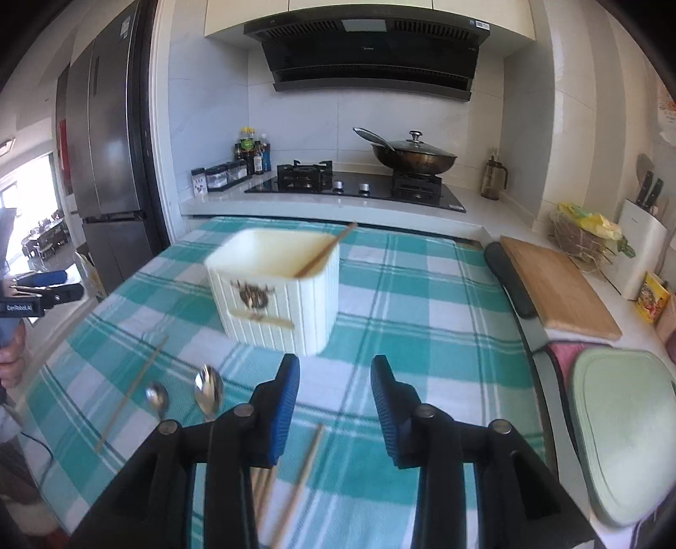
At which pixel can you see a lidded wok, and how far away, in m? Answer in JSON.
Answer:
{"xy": [416, 158], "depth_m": 0.721}

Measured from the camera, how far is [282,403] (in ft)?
0.27

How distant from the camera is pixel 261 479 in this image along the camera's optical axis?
203mm

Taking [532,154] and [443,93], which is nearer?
[532,154]

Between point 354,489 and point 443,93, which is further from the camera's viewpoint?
point 443,93

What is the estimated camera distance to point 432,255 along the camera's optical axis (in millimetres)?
582

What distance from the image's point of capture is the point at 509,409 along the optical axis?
10.02 inches

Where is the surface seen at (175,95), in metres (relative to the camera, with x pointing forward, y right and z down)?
(0.590, -0.563, -0.702)

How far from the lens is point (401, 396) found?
86mm

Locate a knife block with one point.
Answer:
(642,245)

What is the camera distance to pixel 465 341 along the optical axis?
0.36 meters

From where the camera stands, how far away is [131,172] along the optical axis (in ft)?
2.29

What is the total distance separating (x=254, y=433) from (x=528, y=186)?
1.01 m

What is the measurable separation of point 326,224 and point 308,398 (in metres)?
0.52

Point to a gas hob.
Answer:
[359, 186]

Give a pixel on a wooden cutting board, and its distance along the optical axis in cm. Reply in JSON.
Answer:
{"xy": [557, 291], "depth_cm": 33.3}

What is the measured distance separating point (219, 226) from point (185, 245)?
0.13m

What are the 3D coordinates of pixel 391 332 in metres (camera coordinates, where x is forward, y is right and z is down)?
(0.380, 0.086, 0.060)

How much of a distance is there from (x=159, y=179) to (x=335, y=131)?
80.4 cm

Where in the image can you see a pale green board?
(625, 439)

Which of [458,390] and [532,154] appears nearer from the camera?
[458,390]

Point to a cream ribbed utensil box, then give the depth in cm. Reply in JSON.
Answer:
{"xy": [275, 295], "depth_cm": 28.8}

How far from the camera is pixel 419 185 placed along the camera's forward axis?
2.670ft
